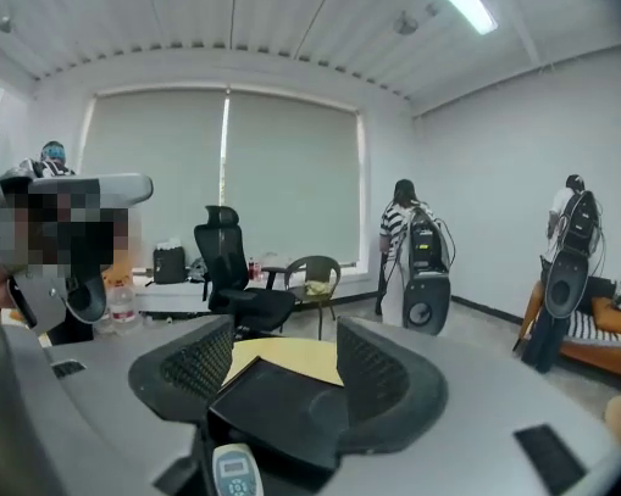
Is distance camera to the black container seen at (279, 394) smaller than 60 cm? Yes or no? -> Yes
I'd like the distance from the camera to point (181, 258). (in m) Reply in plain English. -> The camera sees point (181, 258) at a depth of 1.835 m.
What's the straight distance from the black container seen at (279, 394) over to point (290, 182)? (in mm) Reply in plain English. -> Taking depth into account, the black container seen at (279, 394) and point (290, 182) are 2293 mm apart.
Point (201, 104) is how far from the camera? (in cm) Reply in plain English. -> Relative to the camera, point (201, 104) sits at a depth of 165.9 cm.
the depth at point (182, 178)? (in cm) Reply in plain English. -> In camera coordinates, point (182, 178) has a depth of 178.9 cm.
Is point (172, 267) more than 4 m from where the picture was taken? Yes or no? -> No
